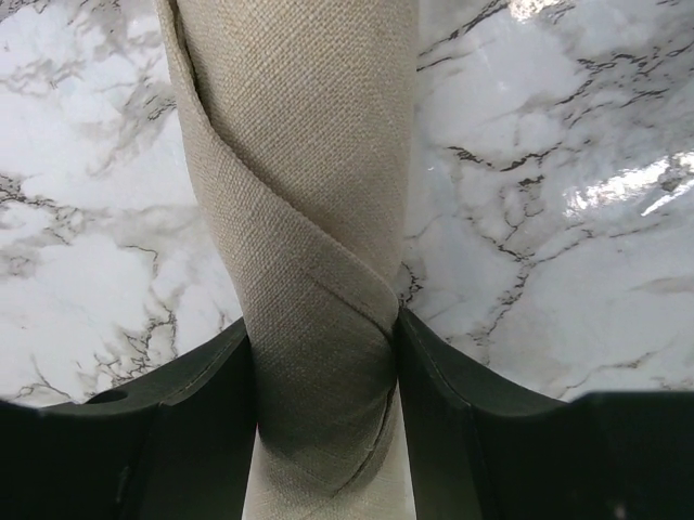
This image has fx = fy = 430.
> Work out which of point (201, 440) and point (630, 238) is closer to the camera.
point (201, 440)
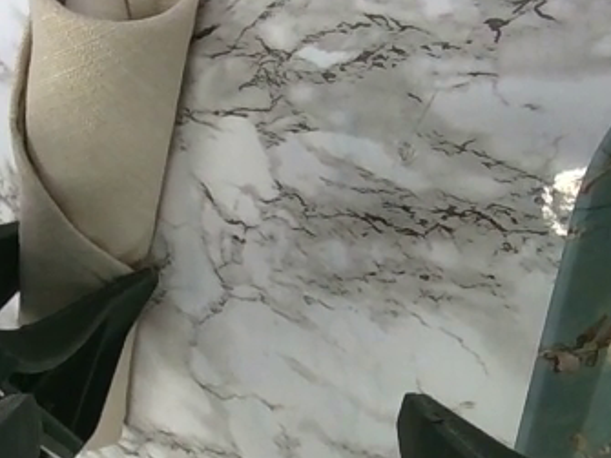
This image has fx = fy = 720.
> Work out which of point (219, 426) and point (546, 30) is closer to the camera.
point (546, 30)
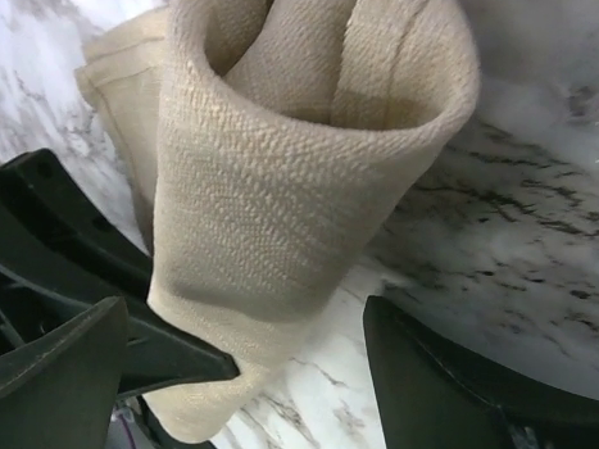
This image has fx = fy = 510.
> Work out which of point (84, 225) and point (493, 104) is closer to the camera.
point (493, 104)
